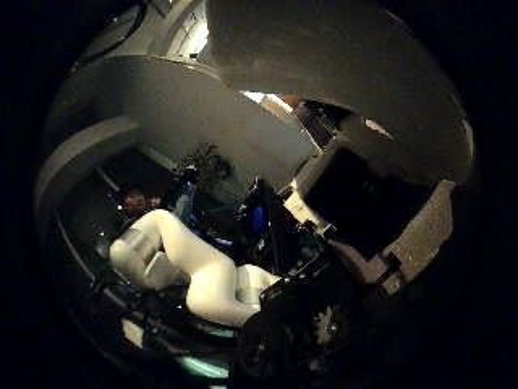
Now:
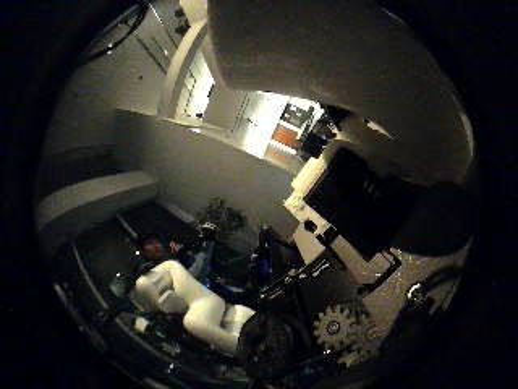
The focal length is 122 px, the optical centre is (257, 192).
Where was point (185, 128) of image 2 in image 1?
[177, 65]
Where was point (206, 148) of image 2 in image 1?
[199, 87]
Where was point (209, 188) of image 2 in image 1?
[197, 133]
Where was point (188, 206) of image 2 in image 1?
[171, 153]
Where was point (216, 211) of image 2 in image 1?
[202, 158]
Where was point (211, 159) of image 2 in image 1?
[203, 100]
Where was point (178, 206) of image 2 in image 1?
[161, 152]
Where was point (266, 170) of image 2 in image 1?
[264, 120]
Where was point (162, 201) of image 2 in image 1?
[143, 147]
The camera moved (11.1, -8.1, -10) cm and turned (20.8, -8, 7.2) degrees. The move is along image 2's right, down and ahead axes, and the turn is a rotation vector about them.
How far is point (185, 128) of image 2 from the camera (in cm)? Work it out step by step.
Same point in image 1: (177, 65)
Lens distortion: too large to triangulate
Depth by eye ≈ 197.2 cm
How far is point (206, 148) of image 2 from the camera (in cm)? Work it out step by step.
Same point in image 1: (199, 87)
Lens distortion: too large to triangulate
Depth by eye ≈ 202.2 cm
